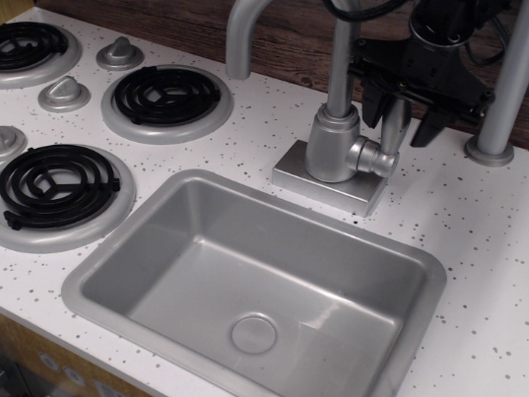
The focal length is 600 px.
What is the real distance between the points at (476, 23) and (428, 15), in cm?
2.9
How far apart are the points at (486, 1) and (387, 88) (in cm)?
11.1
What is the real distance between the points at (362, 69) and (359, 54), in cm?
1.2
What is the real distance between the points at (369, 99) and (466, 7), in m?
0.110
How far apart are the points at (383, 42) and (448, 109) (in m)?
0.066
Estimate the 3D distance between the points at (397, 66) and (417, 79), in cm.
1.7
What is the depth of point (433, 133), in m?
0.442
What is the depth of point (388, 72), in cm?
43.6
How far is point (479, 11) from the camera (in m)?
0.341
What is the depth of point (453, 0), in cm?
34.3
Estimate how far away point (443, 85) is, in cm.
40.9
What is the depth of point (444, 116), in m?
0.421
